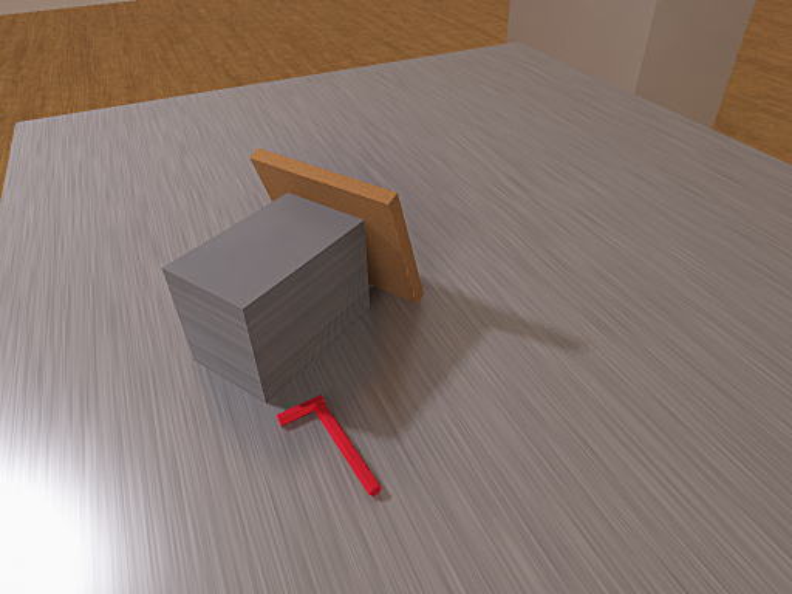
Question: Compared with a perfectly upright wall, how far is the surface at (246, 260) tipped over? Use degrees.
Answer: roughly 90°

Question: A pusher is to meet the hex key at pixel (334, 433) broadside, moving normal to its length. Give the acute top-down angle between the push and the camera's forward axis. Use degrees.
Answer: roughly 58°

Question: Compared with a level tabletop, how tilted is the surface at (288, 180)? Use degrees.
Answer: roughly 73°

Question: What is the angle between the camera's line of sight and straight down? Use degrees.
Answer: roughly 51°

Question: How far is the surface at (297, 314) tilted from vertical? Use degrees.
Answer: roughly 0°

